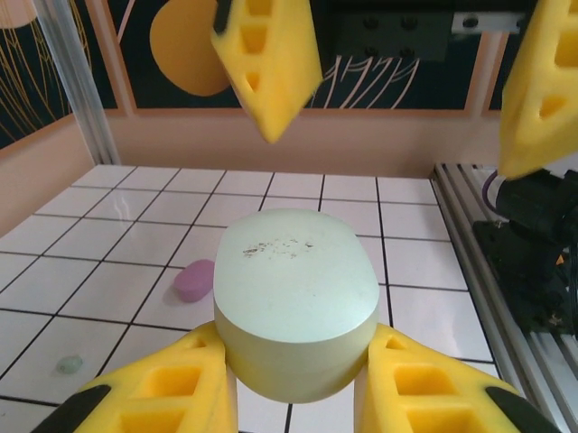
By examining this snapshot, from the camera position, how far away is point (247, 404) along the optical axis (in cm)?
33.4

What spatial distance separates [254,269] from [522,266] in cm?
46.1

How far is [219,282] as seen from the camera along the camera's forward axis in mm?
83

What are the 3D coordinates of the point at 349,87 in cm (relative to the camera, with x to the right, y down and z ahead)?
(11.6, -24.8, 67.0)

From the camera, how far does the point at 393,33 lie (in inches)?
6.05

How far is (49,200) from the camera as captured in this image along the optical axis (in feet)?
2.23

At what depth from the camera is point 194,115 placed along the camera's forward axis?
74.4 centimetres

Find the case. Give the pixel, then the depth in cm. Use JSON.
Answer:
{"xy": [296, 297], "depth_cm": 7.7}

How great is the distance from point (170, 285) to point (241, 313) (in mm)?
423

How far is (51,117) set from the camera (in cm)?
67.8

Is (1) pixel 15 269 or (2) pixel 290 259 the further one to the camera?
(1) pixel 15 269

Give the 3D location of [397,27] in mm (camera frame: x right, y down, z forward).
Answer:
(47, -81, 150)

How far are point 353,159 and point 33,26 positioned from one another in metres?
0.64

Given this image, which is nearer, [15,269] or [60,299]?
[60,299]

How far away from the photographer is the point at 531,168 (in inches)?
3.86

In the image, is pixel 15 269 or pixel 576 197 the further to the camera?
pixel 15 269

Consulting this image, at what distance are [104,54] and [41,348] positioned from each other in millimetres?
565

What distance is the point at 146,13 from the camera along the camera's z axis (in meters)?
0.65
